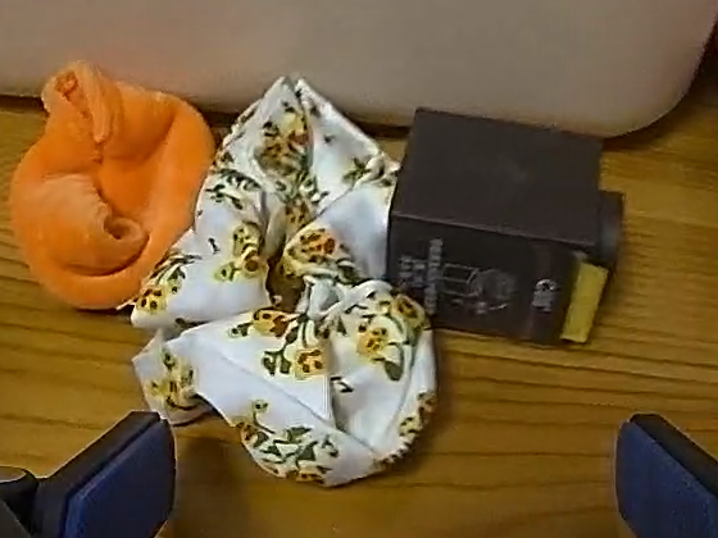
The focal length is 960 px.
Q1. Between saying the orange cloth at (x=108, y=196) is on the photo's right and saying it is on the photo's left, which is accurate, the second or the first? Format: JSON
A1. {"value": "the second"}

Q2. Right or left: which direction should I push the small dark box at (x=499, y=241) to close its gap with the photo's centre line? Format: JSON
A2. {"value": "left"}

